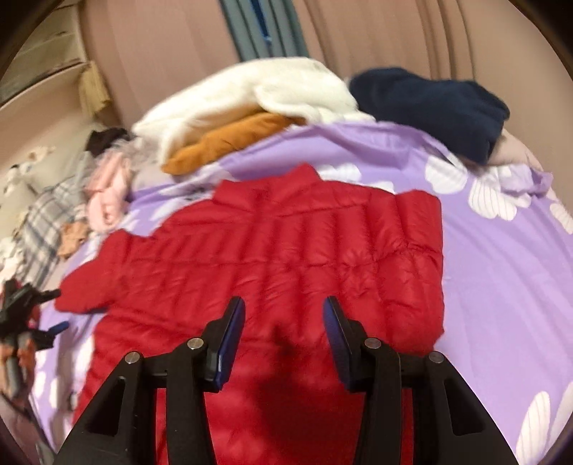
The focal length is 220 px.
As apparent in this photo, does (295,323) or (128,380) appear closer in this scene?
(128,380)

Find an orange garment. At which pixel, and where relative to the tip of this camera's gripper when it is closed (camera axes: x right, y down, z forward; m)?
[229,142], offset (-0.115, -0.243, 0.274)

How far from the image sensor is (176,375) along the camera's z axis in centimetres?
5.6

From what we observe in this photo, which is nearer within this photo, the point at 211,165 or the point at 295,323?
the point at 295,323

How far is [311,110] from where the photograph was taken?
34.8 cm

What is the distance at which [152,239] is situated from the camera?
1.106 ft

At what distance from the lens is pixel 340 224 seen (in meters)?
0.231

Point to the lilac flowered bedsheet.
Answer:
(501, 279)

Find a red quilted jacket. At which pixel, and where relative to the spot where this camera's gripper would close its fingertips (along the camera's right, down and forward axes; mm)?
(286, 258), offset (0, -24, 85)

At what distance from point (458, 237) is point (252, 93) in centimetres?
45.7

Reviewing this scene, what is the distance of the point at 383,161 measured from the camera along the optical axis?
0.335 metres

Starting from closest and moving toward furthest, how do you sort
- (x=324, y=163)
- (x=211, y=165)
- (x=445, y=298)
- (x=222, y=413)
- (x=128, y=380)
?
(x=128, y=380) < (x=222, y=413) < (x=445, y=298) < (x=324, y=163) < (x=211, y=165)

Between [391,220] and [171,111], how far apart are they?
1.719 ft

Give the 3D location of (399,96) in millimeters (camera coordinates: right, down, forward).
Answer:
(211, -276, 299)

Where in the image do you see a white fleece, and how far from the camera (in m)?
[271, 89], 0.378 m

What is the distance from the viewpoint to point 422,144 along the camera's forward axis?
0.974ft

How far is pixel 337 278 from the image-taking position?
18.8 centimetres

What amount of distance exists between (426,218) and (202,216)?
31.1cm

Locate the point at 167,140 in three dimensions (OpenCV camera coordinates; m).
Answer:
(-0.269, -0.238, 0.410)

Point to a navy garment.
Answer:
[440, 104]

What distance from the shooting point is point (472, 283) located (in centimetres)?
16.4

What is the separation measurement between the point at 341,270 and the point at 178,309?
0.174 m
